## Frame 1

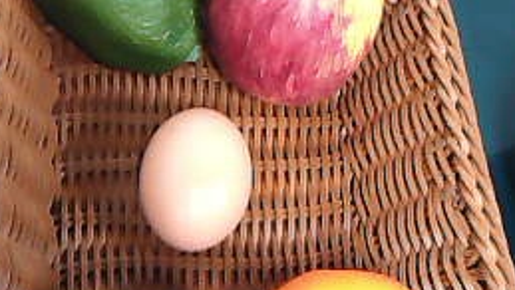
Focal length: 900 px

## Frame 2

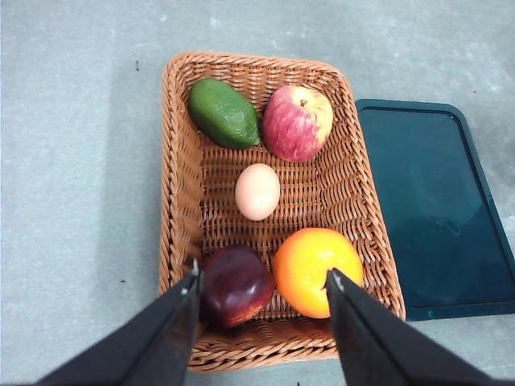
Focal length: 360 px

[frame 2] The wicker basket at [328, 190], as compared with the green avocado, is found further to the right in the image.
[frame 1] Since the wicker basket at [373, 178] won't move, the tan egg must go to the right in the image to meet it.
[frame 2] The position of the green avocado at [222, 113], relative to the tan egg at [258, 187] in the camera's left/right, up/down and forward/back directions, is 3.6 centimeters left, 7.2 centimeters up and 1.2 centimeters forward.
